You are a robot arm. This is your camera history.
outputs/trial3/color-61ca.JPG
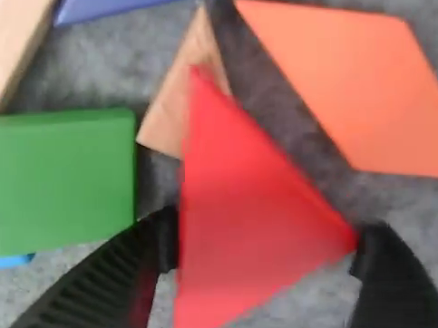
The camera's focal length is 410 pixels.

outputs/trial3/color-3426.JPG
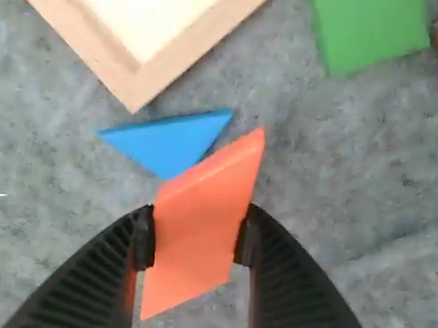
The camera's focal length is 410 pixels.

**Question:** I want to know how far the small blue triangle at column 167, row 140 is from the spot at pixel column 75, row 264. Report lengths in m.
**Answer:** Best guess: 0.062 m.

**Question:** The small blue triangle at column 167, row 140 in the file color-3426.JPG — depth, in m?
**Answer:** It's roughly 0.147 m from the lens.

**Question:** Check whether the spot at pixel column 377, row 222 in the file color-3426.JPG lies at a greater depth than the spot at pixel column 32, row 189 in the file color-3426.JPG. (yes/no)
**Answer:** yes

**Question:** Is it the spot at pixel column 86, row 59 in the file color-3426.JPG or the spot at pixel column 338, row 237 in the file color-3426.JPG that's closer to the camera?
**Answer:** That would be the spot at pixel column 86, row 59 in the file color-3426.JPG.

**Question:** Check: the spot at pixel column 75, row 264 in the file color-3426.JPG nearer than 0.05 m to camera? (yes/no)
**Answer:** no

